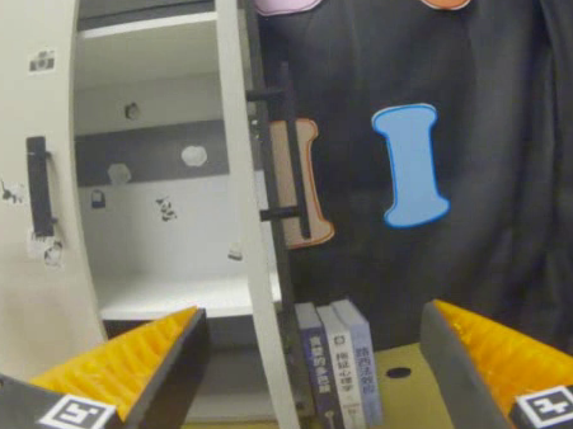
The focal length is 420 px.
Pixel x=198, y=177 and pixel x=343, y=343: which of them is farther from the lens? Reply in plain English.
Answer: The farther one is pixel x=198, y=177.
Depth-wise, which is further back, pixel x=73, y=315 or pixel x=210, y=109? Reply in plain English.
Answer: Pixel x=210, y=109 is the farther one.
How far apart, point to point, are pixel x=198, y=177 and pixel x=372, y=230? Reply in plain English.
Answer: I'd say 0.420 meters.
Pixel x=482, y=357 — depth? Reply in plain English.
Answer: Roughly 0.113 meters from the viewpoint.
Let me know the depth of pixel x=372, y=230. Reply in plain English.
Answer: That's 0.941 meters.
